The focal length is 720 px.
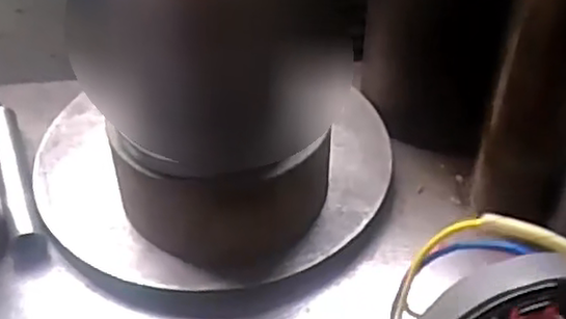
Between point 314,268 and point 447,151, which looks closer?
point 314,268

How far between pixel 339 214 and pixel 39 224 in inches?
8.11

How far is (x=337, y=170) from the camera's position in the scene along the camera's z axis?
0.528 metres

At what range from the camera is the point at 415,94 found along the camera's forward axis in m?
0.559

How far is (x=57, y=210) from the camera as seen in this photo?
0.504m

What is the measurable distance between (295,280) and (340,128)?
0.134m

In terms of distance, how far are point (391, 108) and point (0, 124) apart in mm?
311

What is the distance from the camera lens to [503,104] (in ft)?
1.531

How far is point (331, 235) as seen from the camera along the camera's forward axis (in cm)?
48.5

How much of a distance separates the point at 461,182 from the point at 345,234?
0.393ft

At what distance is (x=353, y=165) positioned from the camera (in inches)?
20.98

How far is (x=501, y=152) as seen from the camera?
478mm

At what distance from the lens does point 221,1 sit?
1.581 ft

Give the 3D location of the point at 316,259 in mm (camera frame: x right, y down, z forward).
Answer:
(22, 66, 472)

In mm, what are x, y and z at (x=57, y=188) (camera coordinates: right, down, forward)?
(-163, 21, 519)

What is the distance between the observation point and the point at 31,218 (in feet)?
1.627

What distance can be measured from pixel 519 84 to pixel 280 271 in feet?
0.632

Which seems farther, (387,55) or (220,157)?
(387,55)

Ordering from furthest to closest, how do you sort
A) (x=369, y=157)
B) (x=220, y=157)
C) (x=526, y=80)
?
(x=369, y=157) > (x=220, y=157) > (x=526, y=80)

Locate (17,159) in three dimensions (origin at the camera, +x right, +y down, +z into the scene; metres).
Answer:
(-0.202, 0.000, 0.547)

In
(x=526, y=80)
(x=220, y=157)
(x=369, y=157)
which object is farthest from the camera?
(x=369, y=157)

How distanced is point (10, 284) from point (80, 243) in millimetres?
52

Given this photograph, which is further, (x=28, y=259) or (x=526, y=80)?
(x=28, y=259)
